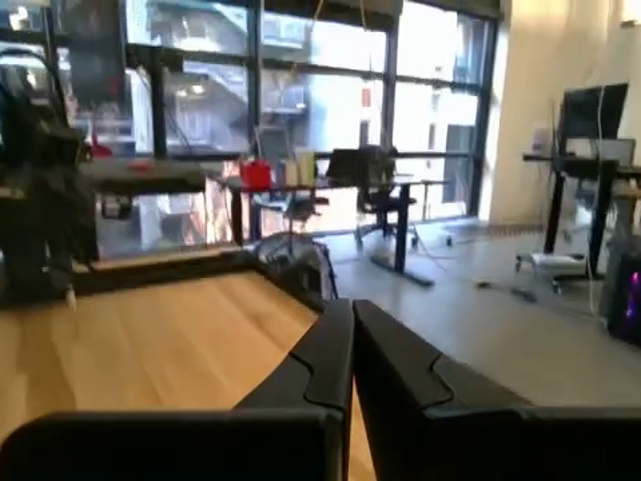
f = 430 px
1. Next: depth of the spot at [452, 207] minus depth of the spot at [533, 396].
3.00 m
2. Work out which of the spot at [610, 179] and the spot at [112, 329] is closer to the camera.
the spot at [112, 329]
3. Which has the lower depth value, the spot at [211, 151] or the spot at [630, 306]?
the spot at [630, 306]
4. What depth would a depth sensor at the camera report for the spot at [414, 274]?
3.56 m
